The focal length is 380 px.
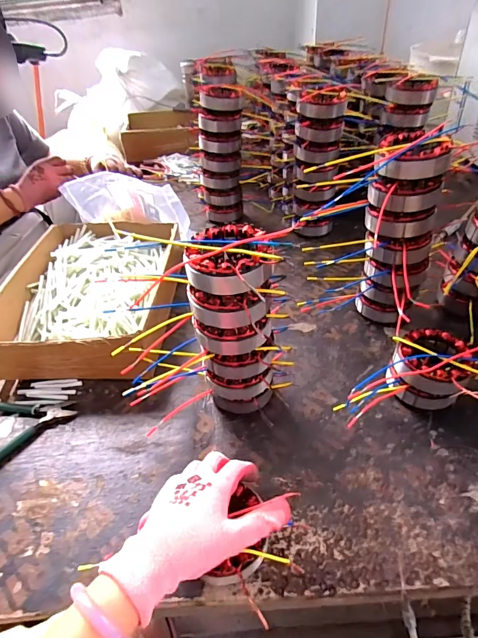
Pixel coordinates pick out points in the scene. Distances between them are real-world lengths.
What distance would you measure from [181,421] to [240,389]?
95mm

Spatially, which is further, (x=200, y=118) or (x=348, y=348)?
(x=200, y=118)

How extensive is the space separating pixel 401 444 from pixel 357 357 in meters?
0.140

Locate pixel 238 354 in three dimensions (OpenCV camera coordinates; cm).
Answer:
(-0.1, 3.9, 41.6)

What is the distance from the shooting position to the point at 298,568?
1.211 ft

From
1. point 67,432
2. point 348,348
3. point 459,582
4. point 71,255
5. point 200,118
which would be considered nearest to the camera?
point 459,582

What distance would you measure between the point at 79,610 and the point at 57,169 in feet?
2.709

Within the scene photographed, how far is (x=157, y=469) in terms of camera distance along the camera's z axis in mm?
453

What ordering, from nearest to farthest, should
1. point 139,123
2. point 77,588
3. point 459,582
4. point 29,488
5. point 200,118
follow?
point 77,588 < point 459,582 < point 29,488 < point 200,118 < point 139,123

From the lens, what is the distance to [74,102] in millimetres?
1393

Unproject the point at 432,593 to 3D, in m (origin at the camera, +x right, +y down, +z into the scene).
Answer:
(0.177, 0.250, 0.350)

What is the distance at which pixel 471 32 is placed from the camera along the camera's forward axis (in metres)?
0.873

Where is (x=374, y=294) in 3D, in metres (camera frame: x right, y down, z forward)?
(0.205, -0.037, 0.583)

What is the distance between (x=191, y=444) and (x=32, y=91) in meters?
1.764

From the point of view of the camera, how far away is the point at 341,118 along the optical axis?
688 millimetres

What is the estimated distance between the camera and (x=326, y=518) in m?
0.400

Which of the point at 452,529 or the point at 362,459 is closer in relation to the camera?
the point at 452,529

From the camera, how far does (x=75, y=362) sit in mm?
535

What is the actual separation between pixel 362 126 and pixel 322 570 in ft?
2.620

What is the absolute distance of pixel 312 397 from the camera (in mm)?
517

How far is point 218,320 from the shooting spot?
39.3 centimetres

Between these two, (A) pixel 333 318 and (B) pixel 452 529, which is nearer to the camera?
(B) pixel 452 529

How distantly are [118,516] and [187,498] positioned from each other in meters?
0.135
